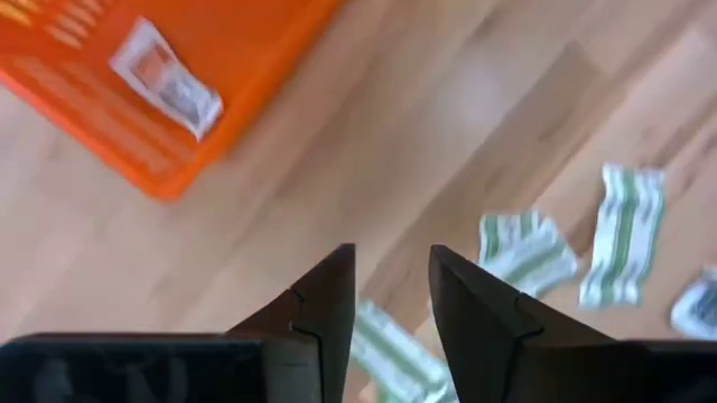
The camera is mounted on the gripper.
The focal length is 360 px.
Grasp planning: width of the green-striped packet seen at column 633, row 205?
Probably around 3.5 cm.
